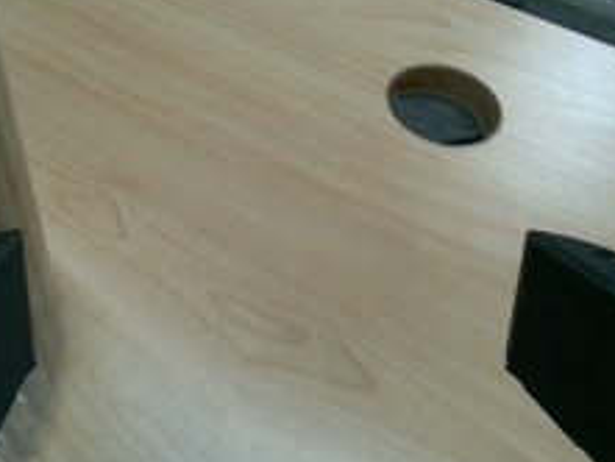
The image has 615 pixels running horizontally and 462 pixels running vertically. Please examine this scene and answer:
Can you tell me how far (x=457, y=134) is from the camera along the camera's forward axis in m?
0.27

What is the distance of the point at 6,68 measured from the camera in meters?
0.25

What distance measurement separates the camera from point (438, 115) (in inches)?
10.88

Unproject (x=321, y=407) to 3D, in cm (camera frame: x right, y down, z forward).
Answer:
(0.4, 5.5, 19.1)

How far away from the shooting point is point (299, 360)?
19.9cm

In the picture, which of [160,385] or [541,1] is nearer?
[160,385]

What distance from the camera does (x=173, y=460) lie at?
0.570 feet

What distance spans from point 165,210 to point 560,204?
0.15 metres

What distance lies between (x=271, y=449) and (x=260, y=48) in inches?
7.06

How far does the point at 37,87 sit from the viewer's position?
24.5cm

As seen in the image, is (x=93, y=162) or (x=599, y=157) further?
(x=599, y=157)

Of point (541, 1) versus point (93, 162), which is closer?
point (93, 162)

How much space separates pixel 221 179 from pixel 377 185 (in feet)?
0.20

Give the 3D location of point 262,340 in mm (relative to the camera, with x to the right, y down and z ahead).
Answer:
(-15, 36, 200)

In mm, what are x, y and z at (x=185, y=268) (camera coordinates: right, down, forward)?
(-43, 13, 209)

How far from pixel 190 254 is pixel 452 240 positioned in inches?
3.83

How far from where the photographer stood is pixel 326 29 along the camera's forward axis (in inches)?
11.55

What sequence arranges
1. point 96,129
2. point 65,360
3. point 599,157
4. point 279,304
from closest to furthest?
1. point 65,360
2. point 279,304
3. point 96,129
4. point 599,157

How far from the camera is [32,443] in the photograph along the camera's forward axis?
16.8 centimetres

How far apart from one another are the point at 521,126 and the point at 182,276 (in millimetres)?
163

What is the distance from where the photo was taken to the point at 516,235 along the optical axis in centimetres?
24.2

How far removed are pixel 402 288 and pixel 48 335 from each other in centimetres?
12.2

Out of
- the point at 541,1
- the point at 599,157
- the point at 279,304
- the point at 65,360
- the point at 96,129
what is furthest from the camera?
the point at 541,1
